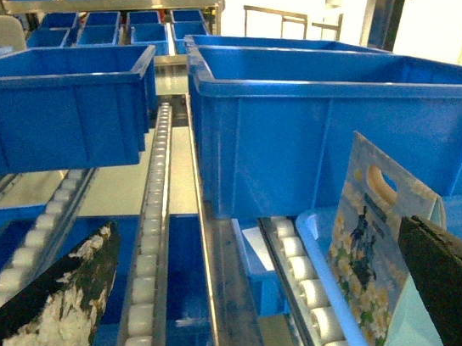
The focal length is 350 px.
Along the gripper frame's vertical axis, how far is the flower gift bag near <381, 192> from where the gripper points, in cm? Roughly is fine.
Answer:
9 cm down
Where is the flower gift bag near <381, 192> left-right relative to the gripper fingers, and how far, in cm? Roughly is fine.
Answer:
11 cm right
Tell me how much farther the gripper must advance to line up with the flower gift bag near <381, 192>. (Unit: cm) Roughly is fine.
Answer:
about 14 cm
